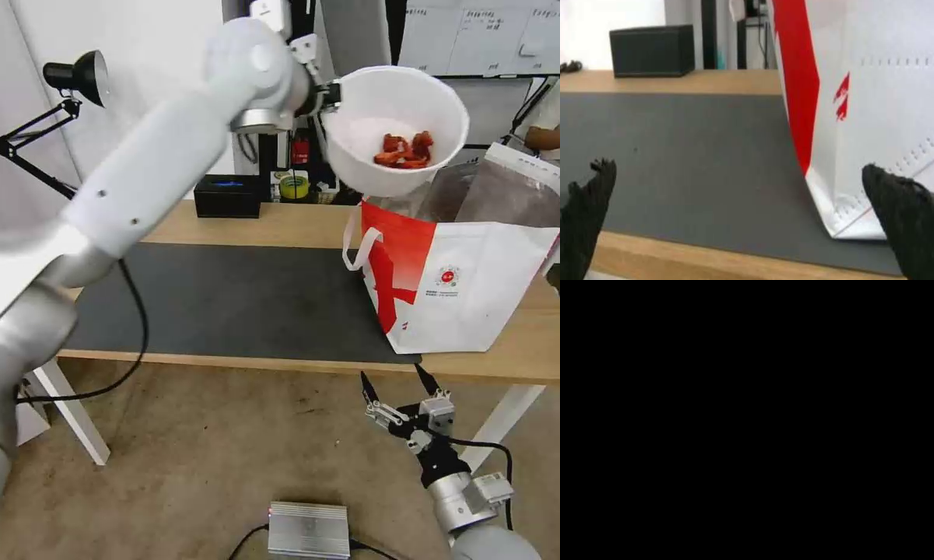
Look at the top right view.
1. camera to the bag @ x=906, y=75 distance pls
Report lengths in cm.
21.0 cm from the camera.
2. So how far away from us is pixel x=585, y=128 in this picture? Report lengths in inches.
18.1 in or so.
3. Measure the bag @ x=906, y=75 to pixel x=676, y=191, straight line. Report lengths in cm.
It comes to 22.7 cm.
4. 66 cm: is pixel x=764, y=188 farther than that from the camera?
no
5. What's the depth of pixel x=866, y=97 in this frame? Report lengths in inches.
Roughly 8.5 in.
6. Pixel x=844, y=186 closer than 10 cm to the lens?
no
